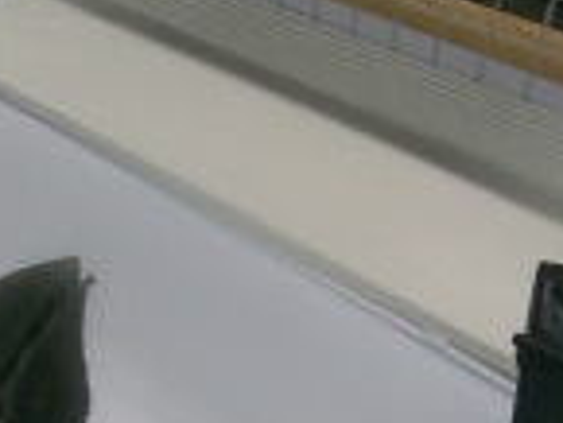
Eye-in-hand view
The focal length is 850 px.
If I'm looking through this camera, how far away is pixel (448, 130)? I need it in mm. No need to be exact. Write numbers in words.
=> four hundred three millimetres
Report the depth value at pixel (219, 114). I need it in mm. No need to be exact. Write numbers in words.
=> four hundred eleven millimetres
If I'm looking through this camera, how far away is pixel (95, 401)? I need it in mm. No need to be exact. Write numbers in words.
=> two hundred eighty-nine millimetres
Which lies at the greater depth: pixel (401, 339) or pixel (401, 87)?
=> pixel (401, 87)
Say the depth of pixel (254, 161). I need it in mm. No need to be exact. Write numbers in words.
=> three hundred eighty-two millimetres
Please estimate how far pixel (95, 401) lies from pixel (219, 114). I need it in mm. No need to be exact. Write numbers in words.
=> one hundred seventy millimetres
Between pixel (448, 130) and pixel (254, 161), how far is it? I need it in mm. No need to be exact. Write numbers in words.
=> ninety-three millimetres
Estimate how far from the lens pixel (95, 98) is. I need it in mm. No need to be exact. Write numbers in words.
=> four hundred twenty millimetres
